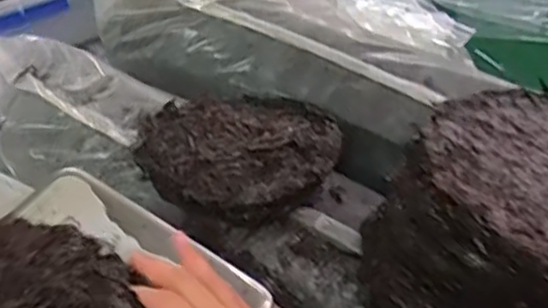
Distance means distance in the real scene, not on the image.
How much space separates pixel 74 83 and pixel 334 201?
349 mm

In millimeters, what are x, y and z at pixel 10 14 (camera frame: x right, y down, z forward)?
(-441, -234, 1095)

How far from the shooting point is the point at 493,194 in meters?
0.498

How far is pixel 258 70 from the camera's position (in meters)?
0.813

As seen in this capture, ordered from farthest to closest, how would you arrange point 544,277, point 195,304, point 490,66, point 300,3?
point 490,66 > point 300,3 > point 544,277 > point 195,304

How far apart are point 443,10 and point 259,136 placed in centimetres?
158.4

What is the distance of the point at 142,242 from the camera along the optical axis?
52.2cm

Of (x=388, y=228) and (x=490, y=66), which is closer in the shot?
(x=388, y=228)

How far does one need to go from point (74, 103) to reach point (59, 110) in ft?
0.069

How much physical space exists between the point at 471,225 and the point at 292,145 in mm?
240

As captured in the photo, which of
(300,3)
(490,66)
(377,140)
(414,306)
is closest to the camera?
(414,306)

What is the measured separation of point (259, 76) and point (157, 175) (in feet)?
0.720

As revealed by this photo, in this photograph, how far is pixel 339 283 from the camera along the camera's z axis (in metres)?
0.619

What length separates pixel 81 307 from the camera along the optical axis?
39.6 cm

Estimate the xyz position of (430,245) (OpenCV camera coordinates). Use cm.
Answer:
(11.7, 6.9, 50.7)

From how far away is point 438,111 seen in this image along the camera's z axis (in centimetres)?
57.3

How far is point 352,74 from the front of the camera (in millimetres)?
753

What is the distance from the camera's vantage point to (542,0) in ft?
7.016

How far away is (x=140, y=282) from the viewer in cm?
41.8

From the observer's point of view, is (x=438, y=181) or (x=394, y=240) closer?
(x=438, y=181)

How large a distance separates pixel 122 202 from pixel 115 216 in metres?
0.016

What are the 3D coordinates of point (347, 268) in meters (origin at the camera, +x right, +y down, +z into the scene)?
(0.069, 0.107, 0.627)

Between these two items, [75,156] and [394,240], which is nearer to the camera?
[394,240]
